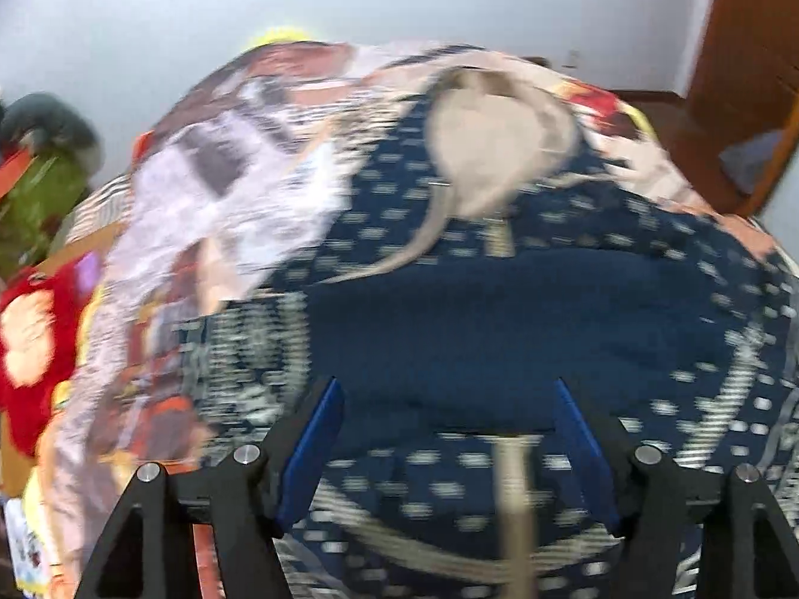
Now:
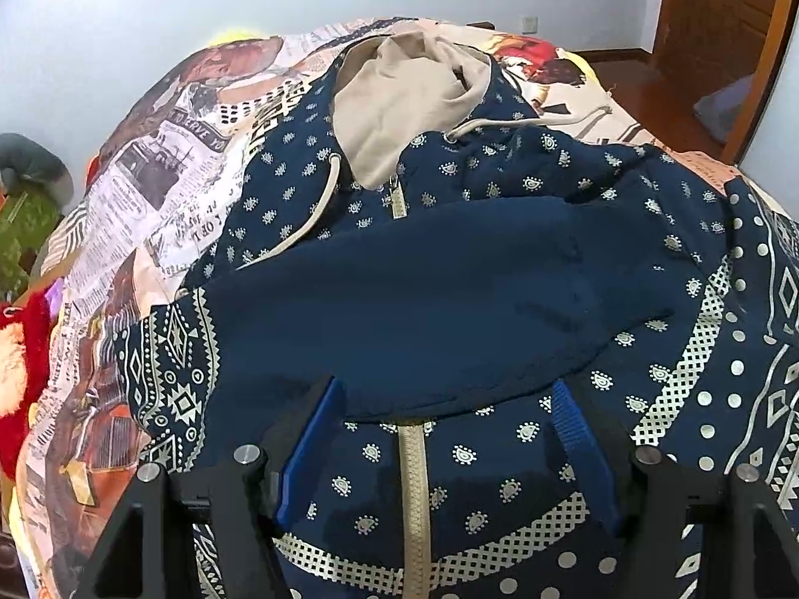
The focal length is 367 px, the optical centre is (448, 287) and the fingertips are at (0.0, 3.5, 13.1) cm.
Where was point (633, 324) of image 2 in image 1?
[686, 364]
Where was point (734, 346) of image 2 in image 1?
[759, 386]
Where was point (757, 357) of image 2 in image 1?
[776, 396]
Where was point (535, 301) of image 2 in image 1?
[617, 341]
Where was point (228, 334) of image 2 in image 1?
[322, 340]
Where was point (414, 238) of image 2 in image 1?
[523, 276]
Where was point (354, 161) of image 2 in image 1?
[455, 192]
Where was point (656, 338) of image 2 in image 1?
[702, 376]
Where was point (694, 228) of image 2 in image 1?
[735, 289]
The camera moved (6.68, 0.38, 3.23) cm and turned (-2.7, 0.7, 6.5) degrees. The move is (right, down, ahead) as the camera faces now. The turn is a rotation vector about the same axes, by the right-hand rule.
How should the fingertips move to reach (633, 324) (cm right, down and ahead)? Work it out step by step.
In image 1: (686, 364)
Lens distortion: too large to triangulate
Estimated depth ≈ 18.7 cm
Right of the camera ≈ 10.4 cm
Down from the camera ≈ 2.1 cm
From the fingertips = (right, down, depth) - fingertips = (10.4, 2.1, 18.7) - (0.0, 3.5, 13.1) = (10.4, -1.4, 5.6) cm
Between the fingers? no
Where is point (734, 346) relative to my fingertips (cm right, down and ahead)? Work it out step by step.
In image 1: (759, 386)
Lens distortion: too large to triangulate
Estimated depth ≈ 15.8 cm
Right of the camera ≈ 16.1 cm
Down from the camera ≈ 3.3 cm
From the fingertips = (right, down, depth) - fingertips = (16.1, 3.3, 15.8) - (0.0, 3.5, 13.1) = (16.1, -0.2, 2.7) cm
Between the fingers? no
